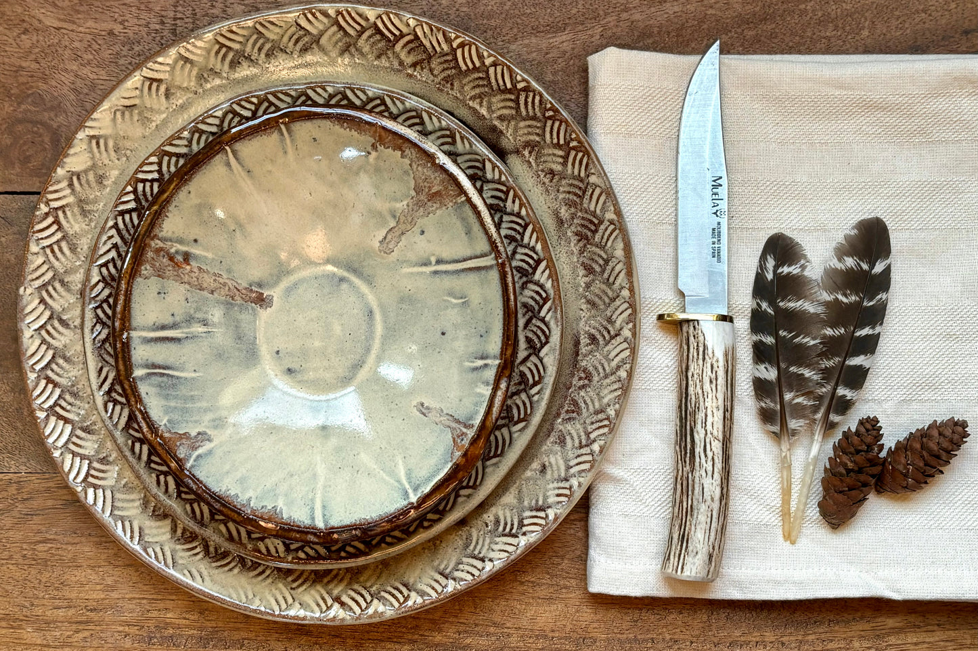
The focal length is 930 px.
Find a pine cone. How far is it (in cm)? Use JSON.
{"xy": [851, 472], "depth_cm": 42.9}
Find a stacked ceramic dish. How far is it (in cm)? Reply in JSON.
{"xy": [329, 314], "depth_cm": 41.8}
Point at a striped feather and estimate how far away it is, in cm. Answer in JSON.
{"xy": [849, 332], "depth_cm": 43.1}
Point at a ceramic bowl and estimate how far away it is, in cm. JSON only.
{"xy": [318, 325], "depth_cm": 41.8}
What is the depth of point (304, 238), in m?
0.416
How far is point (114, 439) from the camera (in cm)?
39.8
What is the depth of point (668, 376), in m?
0.437
